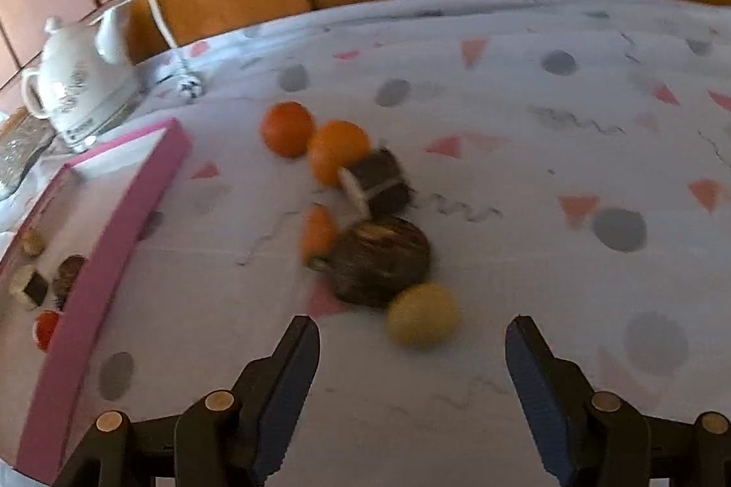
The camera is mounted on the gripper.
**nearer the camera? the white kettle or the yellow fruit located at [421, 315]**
the yellow fruit

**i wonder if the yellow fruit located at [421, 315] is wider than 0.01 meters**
yes

